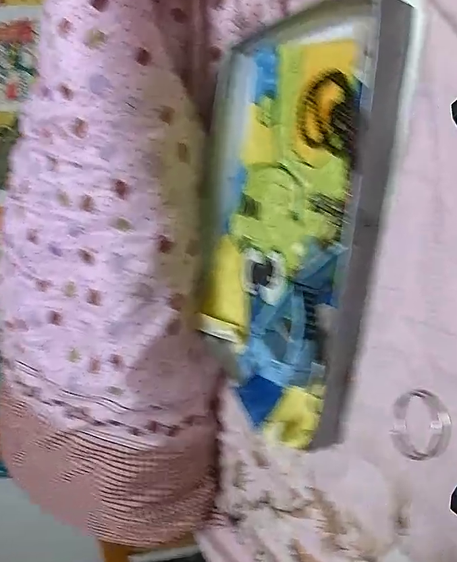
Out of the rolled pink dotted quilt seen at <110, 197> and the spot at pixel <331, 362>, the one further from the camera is the rolled pink dotted quilt seen at <110, 197>.
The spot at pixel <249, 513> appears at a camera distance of 491 millimetres.
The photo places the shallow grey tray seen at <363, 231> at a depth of 253 millimetres.
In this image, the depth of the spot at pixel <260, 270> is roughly 430 millimetres.
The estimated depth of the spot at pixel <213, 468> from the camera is 586 millimetres.
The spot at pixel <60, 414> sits 511 millimetres from the camera.
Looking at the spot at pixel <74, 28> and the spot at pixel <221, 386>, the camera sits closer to the spot at pixel <74, 28>.
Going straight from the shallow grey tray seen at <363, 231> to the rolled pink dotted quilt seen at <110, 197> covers 266 millimetres.
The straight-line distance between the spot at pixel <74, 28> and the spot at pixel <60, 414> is 456 millimetres.
